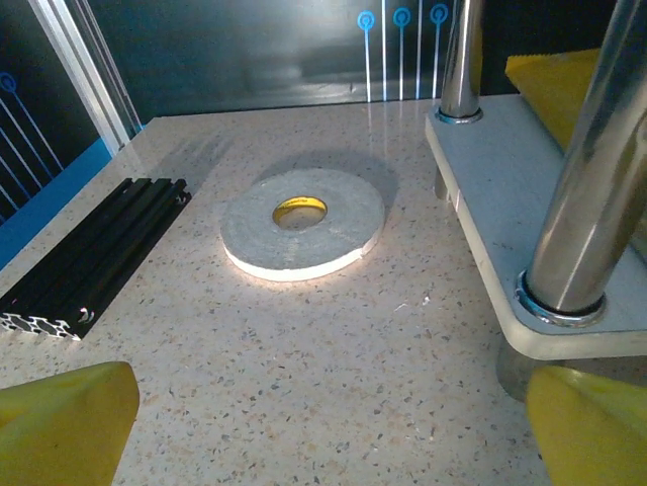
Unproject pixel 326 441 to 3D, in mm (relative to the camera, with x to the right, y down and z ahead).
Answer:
(1, 91, 178)

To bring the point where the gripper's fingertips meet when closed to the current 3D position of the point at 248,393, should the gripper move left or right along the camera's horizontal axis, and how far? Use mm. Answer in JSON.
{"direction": "left", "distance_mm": 40}

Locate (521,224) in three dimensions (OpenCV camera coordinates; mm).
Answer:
(90, -8, 179)

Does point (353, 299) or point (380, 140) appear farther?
point (380, 140)

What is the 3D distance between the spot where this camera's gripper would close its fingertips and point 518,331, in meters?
0.086

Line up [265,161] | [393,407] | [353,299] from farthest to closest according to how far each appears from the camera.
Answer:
1. [265,161]
2. [353,299]
3. [393,407]

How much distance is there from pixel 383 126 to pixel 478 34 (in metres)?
0.177

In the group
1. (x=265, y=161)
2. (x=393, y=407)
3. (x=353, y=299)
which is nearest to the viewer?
(x=393, y=407)

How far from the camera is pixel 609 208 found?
0.110 metres

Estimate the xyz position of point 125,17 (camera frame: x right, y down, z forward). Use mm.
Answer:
(-220, -250, 434)

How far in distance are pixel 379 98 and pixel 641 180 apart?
1.250 feet

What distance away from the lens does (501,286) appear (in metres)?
0.154

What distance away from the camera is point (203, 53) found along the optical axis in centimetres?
44.9

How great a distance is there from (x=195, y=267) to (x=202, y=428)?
0.118m

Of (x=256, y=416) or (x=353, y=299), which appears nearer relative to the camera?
(x=256, y=416)

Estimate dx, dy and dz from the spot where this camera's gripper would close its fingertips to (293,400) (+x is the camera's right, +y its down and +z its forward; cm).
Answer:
(-1.6, 4.4, 10.2)

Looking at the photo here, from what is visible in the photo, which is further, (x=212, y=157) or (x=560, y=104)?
(x=212, y=157)

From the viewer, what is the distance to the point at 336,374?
8.01 inches

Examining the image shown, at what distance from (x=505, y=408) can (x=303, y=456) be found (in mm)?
95

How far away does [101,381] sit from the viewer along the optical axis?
8.1 cm

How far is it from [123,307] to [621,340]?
264 millimetres

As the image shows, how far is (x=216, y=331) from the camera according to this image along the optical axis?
0.763 feet

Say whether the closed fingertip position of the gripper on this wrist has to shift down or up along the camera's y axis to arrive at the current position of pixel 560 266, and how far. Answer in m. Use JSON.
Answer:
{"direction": "up", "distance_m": 0.026}

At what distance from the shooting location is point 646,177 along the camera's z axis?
0.103m

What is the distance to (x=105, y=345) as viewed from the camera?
0.768ft

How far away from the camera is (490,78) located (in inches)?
16.72

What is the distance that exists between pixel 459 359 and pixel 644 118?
0.461 feet
